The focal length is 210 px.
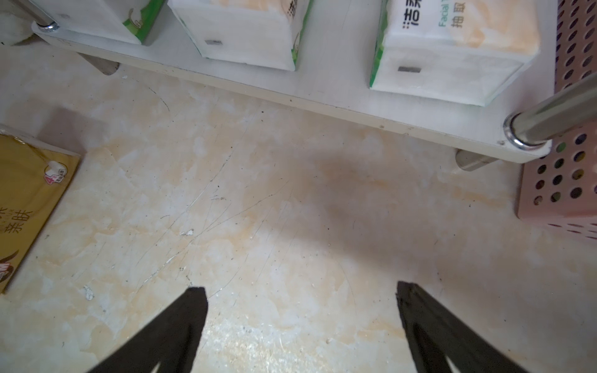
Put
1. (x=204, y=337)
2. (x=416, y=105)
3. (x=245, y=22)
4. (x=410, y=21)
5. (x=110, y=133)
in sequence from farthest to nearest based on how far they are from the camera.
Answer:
(x=110, y=133) → (x=204, y=337) → (x=416, y=105) → (x=245, y=22) → (x=410, y=21)

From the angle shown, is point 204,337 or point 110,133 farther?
point 110,133

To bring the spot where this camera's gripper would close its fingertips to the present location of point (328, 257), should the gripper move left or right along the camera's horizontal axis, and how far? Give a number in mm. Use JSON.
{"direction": "right", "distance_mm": 29}

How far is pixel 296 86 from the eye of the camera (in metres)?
0.186

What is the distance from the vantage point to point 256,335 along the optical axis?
20.3 cm

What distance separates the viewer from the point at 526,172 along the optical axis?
213 millimetres

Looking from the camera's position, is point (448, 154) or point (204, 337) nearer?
point (204, 337)

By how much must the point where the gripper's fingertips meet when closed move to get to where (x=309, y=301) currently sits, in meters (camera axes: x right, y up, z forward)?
(0.008, -0.059, 0.112)

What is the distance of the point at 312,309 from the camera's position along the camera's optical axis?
0.675 feet

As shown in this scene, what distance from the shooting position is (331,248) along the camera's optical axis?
217 mm

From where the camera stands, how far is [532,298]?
195 millimetres

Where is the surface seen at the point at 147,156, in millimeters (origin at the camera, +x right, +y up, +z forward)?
(-187, 31, 255)

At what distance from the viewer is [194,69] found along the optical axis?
0.199 meters

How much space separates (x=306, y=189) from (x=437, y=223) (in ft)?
0.457

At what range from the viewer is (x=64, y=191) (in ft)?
0.823

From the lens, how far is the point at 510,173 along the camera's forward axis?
0.729 ft

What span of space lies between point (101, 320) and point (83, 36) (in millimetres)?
274

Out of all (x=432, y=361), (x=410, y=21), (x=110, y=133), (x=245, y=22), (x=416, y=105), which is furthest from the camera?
(x=110, y=133)

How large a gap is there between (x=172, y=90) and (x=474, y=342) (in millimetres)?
344

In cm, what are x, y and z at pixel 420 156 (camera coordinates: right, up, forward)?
(13.4, 2.8, 23.3)

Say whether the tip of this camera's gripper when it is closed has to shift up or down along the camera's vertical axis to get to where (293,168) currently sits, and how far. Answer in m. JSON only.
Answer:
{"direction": "up", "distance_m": 0.066}

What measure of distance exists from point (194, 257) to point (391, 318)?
0.680 feet

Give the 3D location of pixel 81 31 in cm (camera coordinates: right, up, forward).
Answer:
(-22.3, 14.4, 21.3)

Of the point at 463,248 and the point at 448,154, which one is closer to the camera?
the point at 463,248

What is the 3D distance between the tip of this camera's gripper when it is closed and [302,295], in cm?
12.6

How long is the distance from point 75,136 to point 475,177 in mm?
482

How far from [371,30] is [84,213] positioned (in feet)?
1.188
